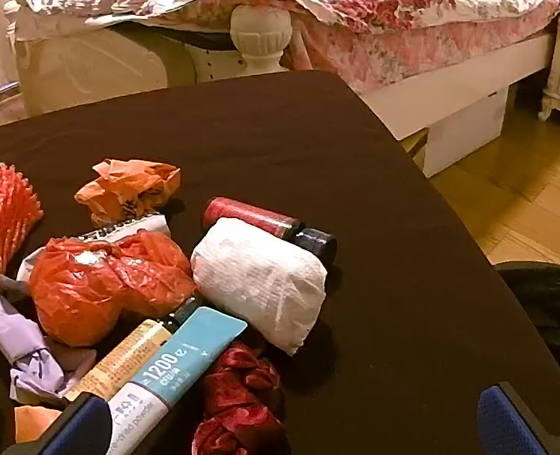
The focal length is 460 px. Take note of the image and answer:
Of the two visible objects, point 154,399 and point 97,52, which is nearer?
point 154,399

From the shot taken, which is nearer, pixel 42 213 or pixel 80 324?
pixel 80 324

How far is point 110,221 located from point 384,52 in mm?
786

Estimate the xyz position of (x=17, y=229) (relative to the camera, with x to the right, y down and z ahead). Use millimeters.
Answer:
(-162, -1, 251)

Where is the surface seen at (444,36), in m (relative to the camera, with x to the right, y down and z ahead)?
(0.394, -0.472, 1.002)

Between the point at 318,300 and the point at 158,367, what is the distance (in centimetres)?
6.5

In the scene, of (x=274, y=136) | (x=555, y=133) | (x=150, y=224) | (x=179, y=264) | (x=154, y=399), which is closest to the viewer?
(x=154, y=399)

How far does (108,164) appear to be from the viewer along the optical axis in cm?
24.3

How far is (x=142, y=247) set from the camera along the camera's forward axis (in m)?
0.195

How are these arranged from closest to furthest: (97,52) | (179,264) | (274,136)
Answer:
1. (179,264)
2. (274,136)
3. (97,52)

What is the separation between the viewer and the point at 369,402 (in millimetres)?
164

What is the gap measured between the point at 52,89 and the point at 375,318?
184.3 centimetres

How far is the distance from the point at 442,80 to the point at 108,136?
3.180 feet

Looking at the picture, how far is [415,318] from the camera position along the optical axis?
195 millimetres

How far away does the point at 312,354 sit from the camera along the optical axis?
0.603 feet

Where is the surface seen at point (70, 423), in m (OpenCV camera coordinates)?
(-0.048, 0.044, 0.090)

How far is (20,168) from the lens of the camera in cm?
34.3

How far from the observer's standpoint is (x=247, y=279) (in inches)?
6.98

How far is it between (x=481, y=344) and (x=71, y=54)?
1.476 m

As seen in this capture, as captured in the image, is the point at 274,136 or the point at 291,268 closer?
the point at 291,268

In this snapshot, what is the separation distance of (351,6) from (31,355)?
0.755 metres

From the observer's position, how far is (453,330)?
0.188m

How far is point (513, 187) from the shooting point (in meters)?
1.347
